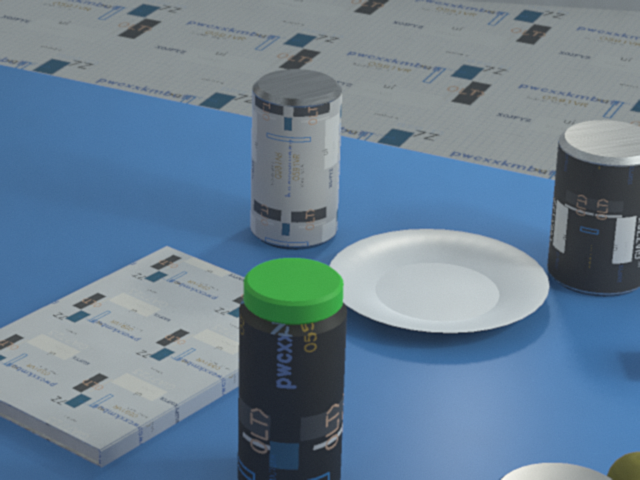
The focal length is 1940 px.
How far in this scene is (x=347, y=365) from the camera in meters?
1.30

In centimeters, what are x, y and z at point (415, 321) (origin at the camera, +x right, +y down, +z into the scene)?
(6.6, 5.6, 133.1)

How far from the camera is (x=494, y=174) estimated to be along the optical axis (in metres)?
1.58

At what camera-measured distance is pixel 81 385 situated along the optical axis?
1.24m

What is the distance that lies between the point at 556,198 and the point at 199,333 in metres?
0.28

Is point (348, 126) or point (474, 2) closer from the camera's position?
point (348, 126)

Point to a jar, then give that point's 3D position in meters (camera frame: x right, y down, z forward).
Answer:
(291,371), at (-0.016, 0.075, 1.097)

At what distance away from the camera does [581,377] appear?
4.238ft

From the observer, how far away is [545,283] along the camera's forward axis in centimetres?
137.9

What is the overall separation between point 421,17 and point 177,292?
260.1 centimetres

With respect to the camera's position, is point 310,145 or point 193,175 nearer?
point 310,145

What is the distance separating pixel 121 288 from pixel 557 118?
7.135 ft

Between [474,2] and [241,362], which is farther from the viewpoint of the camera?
[474,2]

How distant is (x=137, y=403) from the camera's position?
1.22 m

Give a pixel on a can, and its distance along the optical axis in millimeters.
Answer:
(295, 158), 1411 millimeters

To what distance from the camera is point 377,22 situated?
3861 millimetres

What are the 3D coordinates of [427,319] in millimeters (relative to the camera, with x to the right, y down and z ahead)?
(75, 55, 1349)

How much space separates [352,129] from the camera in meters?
3.38

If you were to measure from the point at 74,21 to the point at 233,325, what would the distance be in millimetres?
2586
